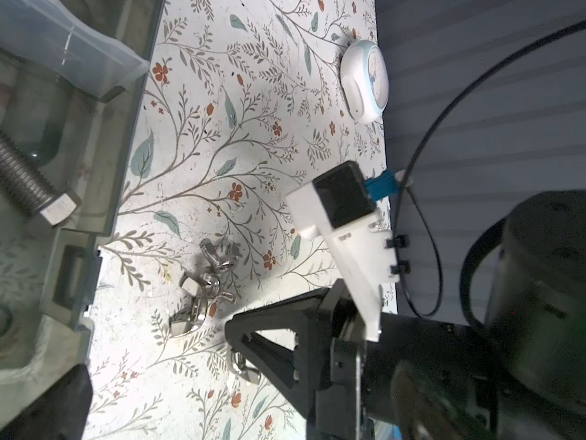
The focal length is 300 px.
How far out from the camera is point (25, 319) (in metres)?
0.133

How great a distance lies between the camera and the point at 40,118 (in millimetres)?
137

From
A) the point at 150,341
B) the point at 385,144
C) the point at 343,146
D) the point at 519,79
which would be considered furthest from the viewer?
the point at 385,144

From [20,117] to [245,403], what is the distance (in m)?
0.260

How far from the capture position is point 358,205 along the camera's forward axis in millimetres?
178

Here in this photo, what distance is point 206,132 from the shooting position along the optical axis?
9.21 inches

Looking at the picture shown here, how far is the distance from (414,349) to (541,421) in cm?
5.1

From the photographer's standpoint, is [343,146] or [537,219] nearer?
[537,219]

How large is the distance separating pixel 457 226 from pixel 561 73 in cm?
24.6

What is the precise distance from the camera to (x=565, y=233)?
0.135 meters

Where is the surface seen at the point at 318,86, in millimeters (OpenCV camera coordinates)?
(29, -158, 390)

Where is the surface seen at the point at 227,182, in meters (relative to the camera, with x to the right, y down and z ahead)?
(-0.057, -0.030, 0.254)

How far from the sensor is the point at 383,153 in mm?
592

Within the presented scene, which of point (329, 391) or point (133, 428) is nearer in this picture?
point (329, 391)

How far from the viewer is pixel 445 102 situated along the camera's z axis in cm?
57.9

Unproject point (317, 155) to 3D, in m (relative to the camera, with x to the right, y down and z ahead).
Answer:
(0.027, -0.075, 0.384)

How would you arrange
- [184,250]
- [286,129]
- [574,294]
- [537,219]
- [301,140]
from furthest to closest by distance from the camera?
[301,140]
[286,129]
[184,250]
[537,219]
[574,294]

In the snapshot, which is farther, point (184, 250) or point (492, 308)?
point (184, 250)

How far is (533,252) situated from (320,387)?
12.5cm

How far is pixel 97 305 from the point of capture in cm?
16.3

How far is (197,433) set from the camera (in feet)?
0.737

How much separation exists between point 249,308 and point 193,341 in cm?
6.6

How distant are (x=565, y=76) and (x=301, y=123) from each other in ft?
1.338
